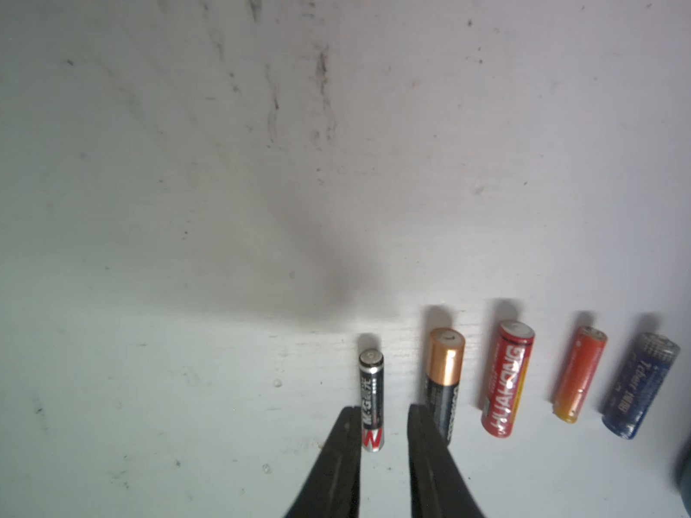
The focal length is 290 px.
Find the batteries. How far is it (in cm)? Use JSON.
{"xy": [509, 381], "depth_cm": 11.7}
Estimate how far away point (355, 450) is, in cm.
8.0
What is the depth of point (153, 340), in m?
0.11
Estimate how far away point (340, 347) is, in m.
0.12
